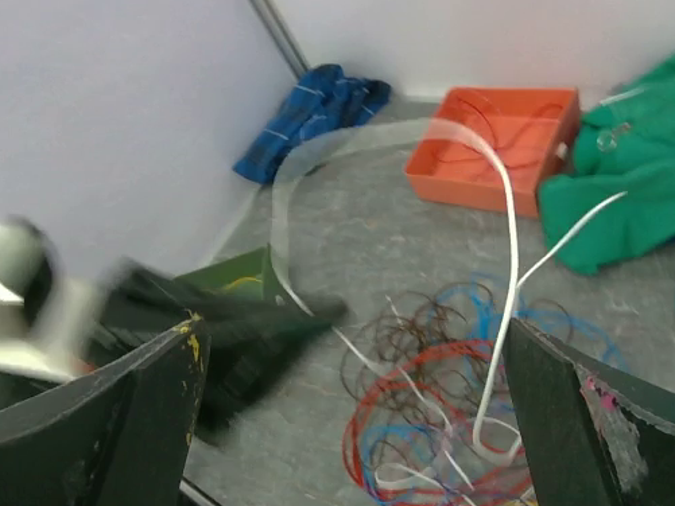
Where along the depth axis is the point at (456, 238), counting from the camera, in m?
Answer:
Estimated at 0.726m.
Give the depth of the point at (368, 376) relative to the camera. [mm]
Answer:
Looks like 666mm.
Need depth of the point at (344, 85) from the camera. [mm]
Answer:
Somewhere near 929mm.
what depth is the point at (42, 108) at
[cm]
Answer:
Maybe 74.2cm.
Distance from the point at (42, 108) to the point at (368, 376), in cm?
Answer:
Best guess: 57.6cm.
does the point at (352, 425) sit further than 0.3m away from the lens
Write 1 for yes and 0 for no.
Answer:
1
